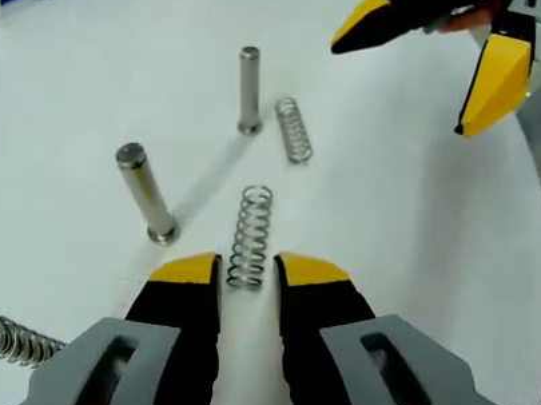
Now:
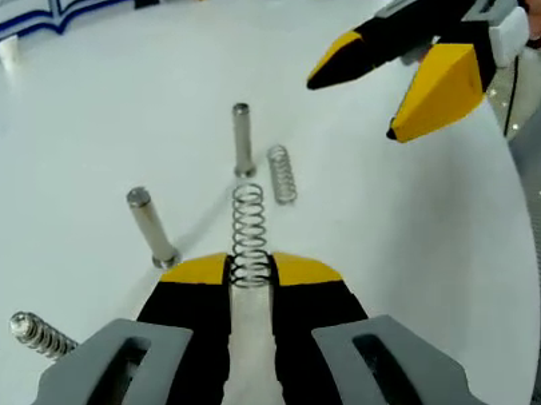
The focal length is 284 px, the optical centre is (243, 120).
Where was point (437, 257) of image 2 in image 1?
[459, 227]
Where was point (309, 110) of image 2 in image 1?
[314, 65]
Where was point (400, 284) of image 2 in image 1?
[425, 255]
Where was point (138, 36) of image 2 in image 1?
out of view
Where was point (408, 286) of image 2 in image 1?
[433, 258]
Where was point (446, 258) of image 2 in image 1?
[468, 228]
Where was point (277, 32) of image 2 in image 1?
out of view
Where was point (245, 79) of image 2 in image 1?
[241, 37]
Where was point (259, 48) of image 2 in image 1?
[256, 4]
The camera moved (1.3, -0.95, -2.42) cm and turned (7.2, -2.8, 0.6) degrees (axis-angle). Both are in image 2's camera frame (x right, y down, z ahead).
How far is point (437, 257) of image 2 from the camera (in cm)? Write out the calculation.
Same point in image 1: (459, 227)
Lens distortion: too large to triangulate
Depth by eye ≈ 13.3 cm
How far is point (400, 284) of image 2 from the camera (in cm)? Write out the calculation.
Same point in image 1: (425, 255)
Lens distortion: too large to triangulate
Depth by eye ≈ 12.4 cm
